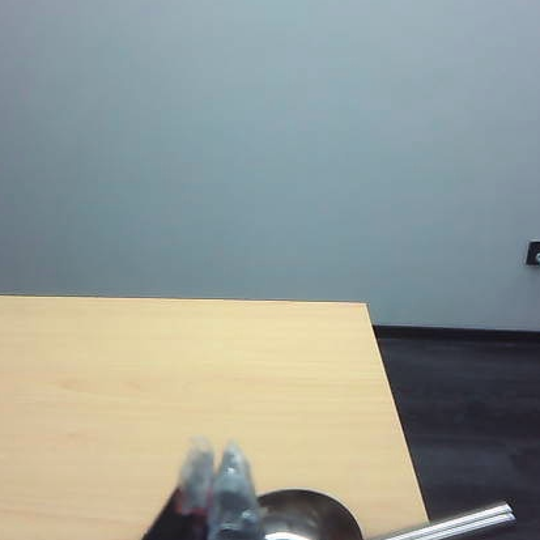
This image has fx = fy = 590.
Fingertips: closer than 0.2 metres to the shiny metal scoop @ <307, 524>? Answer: No
